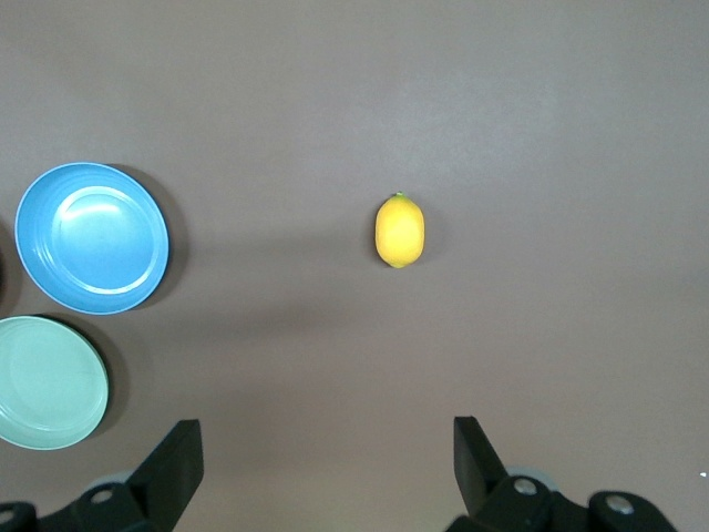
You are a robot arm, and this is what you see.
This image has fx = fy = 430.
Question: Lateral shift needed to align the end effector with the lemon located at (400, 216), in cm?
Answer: Close to 6 cm right.

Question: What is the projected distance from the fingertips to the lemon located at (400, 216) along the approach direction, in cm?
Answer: 34 cm in the pointing direction.

